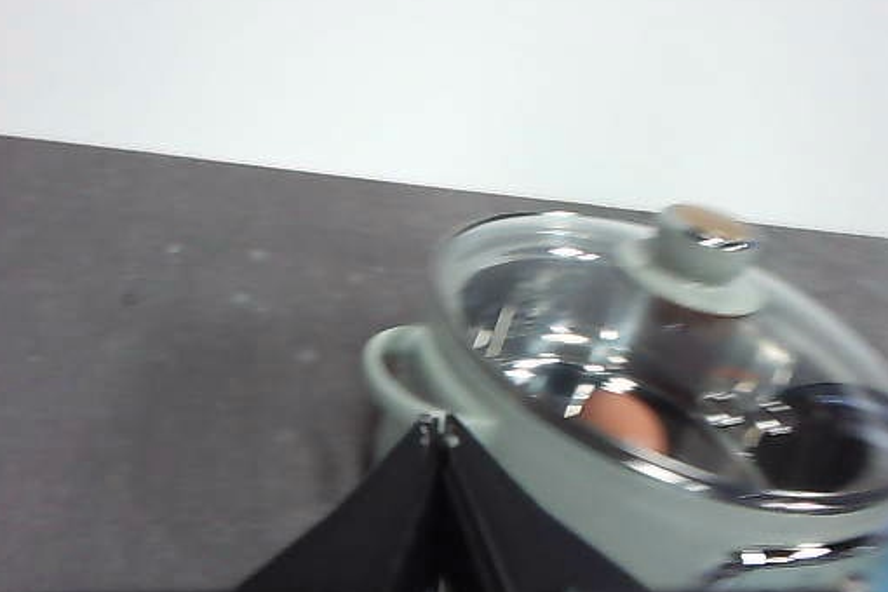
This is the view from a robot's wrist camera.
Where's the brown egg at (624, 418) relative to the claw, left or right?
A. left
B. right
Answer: B
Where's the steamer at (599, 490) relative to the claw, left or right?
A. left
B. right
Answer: B
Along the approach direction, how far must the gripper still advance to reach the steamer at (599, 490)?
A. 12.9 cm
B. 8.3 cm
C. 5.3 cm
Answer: A
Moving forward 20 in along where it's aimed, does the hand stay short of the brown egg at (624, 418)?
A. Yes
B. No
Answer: B
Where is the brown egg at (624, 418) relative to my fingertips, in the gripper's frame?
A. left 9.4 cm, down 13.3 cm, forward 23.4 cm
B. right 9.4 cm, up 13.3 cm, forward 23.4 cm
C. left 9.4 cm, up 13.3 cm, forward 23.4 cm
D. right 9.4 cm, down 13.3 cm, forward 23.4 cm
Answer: D
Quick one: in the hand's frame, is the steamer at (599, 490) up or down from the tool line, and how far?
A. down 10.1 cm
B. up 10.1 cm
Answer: A
